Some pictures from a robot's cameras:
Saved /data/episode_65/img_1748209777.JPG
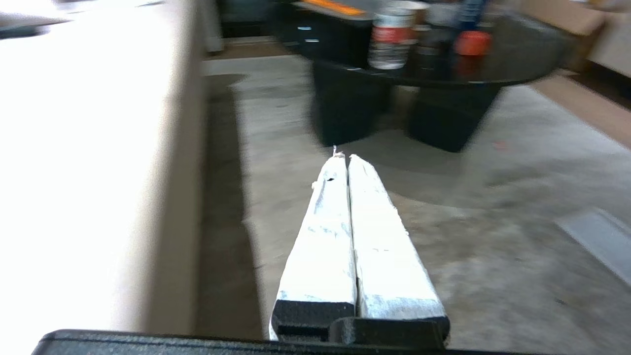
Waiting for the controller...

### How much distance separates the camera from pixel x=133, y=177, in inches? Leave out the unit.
18.1

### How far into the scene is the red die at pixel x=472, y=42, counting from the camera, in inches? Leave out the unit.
32.1

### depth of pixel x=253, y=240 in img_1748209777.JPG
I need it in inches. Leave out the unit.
36.1

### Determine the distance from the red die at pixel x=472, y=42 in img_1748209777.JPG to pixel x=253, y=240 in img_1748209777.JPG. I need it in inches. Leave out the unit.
31.2

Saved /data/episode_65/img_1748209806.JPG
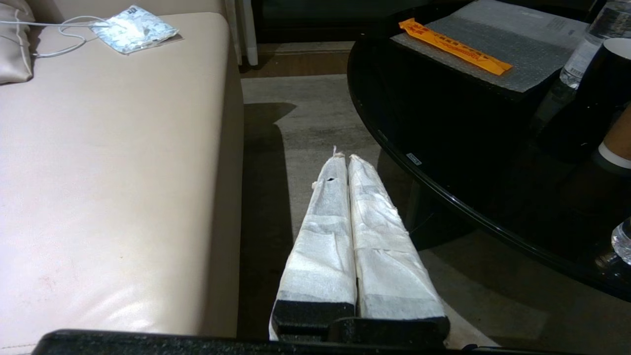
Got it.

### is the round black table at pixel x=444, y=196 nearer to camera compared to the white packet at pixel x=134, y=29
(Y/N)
Y

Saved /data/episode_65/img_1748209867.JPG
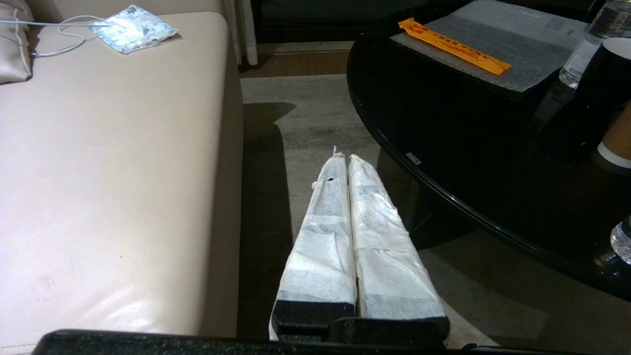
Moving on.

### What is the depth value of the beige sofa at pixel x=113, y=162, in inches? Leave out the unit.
17.1

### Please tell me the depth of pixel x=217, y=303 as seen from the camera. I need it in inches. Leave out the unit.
15.5

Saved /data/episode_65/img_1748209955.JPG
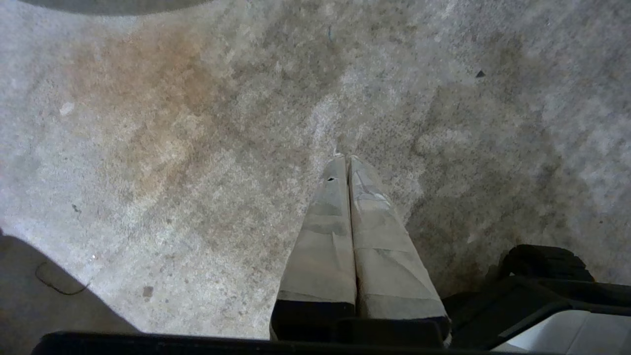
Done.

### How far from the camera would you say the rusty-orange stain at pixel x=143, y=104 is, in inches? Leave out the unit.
21.0

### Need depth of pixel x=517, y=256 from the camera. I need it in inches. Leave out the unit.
19.9

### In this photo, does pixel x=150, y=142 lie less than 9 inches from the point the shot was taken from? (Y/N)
N

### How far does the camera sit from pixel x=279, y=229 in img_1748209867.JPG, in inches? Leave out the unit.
34.9

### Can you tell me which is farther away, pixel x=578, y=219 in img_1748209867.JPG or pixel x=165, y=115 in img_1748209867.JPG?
pixel x=165, y=115 in img_1748209867.JPG

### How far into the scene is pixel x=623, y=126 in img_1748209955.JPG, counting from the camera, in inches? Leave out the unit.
20.3

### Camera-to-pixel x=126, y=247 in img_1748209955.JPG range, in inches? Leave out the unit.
22.1

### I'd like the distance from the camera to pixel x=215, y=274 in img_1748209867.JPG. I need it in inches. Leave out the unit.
15.7

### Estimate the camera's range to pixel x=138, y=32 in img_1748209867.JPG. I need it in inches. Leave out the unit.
25.4

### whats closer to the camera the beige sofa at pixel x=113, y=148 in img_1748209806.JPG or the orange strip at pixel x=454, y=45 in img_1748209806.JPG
beige sofa

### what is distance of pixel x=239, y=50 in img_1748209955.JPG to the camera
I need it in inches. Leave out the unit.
20.4

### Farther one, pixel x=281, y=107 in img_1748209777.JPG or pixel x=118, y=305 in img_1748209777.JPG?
pixel x=281, y=107 in img_1748209777.JPG

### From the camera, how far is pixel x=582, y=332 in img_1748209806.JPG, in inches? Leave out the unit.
28.2

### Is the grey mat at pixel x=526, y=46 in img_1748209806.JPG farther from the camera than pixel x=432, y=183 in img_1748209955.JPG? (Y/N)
Y

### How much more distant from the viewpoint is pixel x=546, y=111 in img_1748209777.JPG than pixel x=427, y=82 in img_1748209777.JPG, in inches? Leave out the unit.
30.8

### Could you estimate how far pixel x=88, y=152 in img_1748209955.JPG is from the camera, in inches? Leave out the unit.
21.4

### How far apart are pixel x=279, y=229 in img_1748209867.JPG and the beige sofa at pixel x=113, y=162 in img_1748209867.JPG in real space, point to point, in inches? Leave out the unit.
20.1

